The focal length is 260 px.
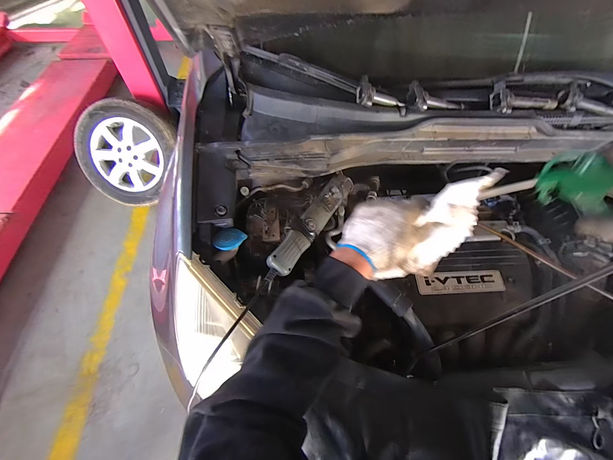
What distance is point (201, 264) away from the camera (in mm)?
513

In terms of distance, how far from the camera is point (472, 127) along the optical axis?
64.6 cm

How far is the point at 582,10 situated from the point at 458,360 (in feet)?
2.576

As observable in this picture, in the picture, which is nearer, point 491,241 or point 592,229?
point 592,229

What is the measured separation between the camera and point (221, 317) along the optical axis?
0.495 m

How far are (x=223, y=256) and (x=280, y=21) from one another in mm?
467

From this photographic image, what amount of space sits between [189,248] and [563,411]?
732mm

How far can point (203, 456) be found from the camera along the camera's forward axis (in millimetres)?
241

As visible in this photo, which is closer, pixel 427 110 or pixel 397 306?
pixel 397 306

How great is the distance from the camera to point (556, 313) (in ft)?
2.083

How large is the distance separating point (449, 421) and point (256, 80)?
2.738ft

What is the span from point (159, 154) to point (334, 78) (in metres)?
1.693

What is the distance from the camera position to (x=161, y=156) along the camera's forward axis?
6.297ft

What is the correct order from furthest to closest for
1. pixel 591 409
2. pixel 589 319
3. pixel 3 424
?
pixel 3 424 → pixel 589 319 → pixel 591 409

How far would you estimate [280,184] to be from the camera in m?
0.671

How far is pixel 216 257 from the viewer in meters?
0.561

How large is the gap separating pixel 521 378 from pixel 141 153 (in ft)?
7.387

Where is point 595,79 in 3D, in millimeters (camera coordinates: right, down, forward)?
(787, -411, 722)

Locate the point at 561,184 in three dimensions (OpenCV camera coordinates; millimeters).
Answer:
(302, -54, 313)

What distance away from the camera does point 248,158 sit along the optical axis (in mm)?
636

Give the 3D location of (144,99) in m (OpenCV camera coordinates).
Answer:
(-1.125, -0.906, 1.833)

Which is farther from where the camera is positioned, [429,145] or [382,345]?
[429,145]

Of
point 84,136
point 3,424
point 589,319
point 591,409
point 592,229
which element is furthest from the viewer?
point 84,136
